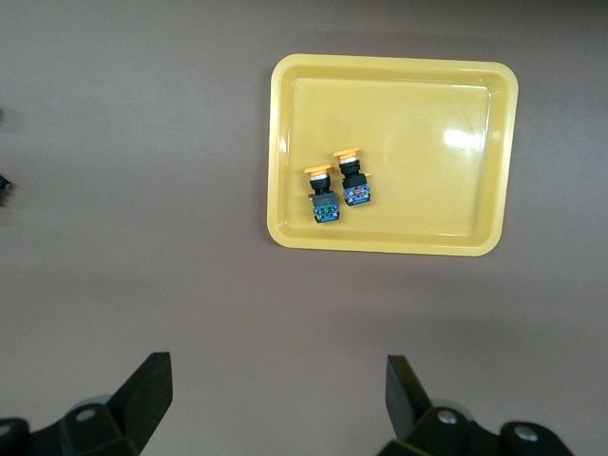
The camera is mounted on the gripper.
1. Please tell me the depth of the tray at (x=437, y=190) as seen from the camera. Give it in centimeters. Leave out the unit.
53.9
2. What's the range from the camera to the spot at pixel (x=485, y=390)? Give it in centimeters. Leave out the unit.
57.8
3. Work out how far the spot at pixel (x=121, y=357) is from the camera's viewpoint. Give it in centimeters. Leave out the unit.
59.3
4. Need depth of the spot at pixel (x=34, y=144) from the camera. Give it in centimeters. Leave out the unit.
54.8
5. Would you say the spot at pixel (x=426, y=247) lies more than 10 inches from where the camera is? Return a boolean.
true
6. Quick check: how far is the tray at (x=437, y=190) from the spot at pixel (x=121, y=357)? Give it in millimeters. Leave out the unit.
563
